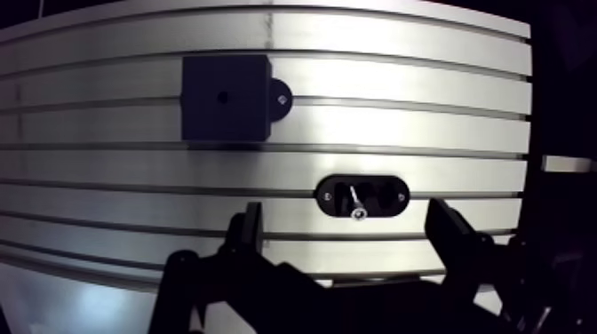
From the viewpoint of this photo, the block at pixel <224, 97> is 28 cm away.
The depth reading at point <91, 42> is 34 cm.
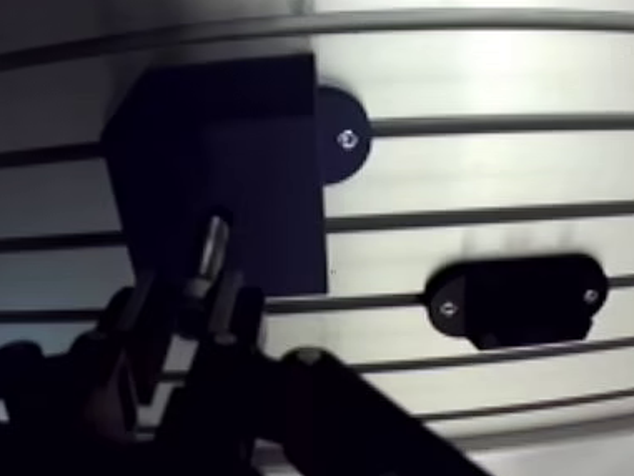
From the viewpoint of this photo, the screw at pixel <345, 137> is 27 cm away.
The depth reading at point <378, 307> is 34 cm.
